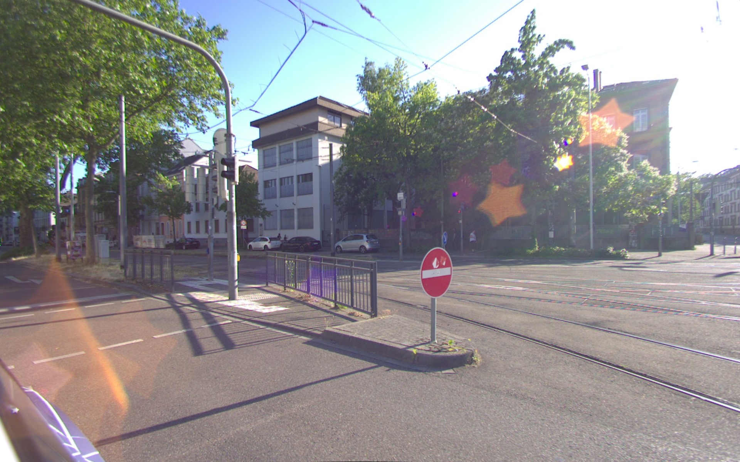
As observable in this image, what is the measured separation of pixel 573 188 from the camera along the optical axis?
982 inches

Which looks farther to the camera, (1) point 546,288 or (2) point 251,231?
(2) point 251,231

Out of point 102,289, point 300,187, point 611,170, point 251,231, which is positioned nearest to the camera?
point 102,289

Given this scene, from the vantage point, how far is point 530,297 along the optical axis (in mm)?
8733

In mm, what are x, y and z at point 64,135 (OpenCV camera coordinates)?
(-13424, -4116, 17221)

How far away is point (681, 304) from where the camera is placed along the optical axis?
7541mm

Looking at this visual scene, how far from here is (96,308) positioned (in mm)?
7955

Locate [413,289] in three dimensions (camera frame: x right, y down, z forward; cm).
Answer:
(132, 156, 1029)

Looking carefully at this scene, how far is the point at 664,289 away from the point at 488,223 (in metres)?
19.9

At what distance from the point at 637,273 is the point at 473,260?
28.4 ft

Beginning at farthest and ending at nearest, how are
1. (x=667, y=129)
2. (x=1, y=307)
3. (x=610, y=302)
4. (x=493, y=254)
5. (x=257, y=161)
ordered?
(x=257, y=161)
(x=667, y=129)
(x=493, y=254)
(x=1, y=307)
(x=610, y=302)

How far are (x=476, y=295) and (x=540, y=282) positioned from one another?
3.36 meters

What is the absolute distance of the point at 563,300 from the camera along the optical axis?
8.24m

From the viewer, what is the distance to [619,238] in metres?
27.2

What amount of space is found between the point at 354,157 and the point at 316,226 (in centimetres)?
1575

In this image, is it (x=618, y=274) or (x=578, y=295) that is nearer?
(x=578, y=295)

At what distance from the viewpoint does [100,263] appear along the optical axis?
18703 millimetres

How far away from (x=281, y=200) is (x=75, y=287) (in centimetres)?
3405

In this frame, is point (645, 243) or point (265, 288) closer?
point (265, 288)

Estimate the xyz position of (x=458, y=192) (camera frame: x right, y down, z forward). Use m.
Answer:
(8.75, -3.32, 35.50)

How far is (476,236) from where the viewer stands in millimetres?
29634

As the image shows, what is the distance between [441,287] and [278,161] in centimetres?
3841

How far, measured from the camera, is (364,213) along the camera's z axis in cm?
4704
